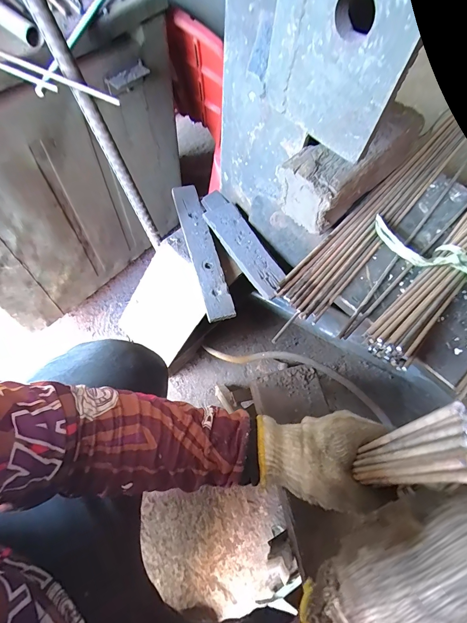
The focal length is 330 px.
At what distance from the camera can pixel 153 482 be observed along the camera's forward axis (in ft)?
1.008

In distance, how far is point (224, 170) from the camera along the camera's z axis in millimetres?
602

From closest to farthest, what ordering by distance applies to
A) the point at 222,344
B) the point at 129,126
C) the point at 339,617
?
the point at 339,617 < the point at 129,126 < the point at 222,344

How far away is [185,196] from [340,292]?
0.394m

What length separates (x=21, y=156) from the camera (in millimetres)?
457

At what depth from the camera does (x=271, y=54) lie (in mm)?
299

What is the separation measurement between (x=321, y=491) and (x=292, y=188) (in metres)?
0.360

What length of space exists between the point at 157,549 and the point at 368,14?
815 millimetres

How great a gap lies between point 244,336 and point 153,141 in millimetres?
474

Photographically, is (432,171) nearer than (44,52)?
No

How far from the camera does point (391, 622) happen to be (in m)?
0.161

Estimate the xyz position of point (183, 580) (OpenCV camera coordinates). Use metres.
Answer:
(-0.094, 0.504, 0.611)

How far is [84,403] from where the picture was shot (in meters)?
0.294

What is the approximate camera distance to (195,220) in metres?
0.628

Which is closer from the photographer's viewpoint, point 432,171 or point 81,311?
point 432,171

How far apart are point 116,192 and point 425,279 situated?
1.841ft

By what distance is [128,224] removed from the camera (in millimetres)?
731

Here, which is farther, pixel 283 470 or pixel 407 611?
pixel 283 470

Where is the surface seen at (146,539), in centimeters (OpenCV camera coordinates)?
(-17.1, 44.4, 63.6)

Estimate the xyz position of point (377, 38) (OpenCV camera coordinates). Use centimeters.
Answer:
(10.4, -19.8, 23.7)

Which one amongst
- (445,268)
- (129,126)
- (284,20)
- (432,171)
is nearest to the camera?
(284,20)

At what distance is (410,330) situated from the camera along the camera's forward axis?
0.360 m

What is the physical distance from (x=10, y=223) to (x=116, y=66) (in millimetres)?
303
